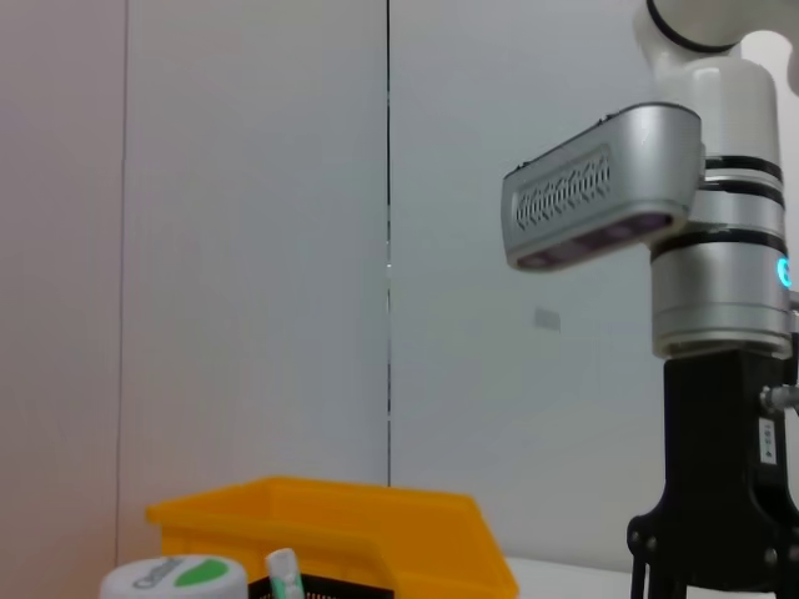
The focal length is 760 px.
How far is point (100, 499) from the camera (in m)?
0.561
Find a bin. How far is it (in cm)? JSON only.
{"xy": [323, 530], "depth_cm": 44.5}
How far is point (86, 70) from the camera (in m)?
0.565
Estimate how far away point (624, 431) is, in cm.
79.5
